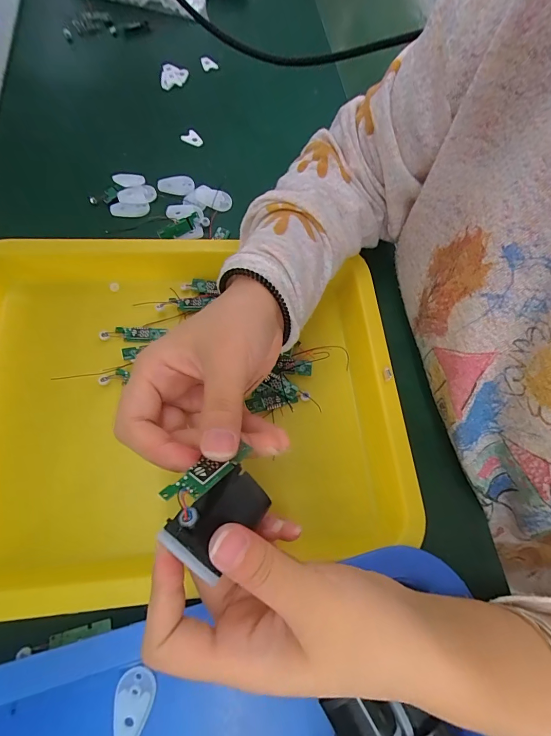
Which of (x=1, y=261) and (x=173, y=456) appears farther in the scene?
(x=1, y=261)

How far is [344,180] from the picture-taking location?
0.27m

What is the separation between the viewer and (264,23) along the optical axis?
577mm

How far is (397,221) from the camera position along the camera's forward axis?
29.0cm

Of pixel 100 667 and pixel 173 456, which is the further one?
pixel 100 667

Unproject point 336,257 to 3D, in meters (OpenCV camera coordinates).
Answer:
(0.045, -0.081, 0.260)

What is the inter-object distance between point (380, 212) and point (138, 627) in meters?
0.33

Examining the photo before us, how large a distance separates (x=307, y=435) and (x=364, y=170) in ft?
0.68

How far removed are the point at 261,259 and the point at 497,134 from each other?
14.5 centimetres

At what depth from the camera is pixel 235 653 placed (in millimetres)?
133

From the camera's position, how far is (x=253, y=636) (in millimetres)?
136

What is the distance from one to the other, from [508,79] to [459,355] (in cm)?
14.7

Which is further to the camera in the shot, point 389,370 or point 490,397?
point 389,370

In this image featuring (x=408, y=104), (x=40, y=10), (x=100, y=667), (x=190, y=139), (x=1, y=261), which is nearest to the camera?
(x=100, y=667)

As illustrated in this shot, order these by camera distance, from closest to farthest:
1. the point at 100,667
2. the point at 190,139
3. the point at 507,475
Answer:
the point at 100,667 < the point at 507,475 < the point at 190,139

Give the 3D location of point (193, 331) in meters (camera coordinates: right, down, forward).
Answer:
(-0.042, -0.019, 0.181)

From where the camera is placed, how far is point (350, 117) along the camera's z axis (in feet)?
0.87

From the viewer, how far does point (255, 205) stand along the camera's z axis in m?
0.26

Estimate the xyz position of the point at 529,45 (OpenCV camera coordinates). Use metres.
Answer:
(0.117, -0.148, 0.163)

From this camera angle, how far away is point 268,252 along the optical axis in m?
0.21

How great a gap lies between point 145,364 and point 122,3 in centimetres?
64.3

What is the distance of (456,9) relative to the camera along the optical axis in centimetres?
18.3

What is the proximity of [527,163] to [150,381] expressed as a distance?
0.21m
